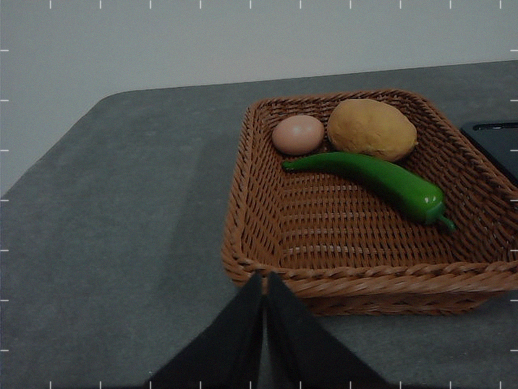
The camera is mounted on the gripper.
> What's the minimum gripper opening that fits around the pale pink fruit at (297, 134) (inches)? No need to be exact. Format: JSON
{"answer_in": 2}
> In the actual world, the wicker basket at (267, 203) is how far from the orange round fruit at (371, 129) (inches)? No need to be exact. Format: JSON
{"answer_in": 5}
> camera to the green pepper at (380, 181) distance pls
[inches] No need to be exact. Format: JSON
{"answer_in": 13}
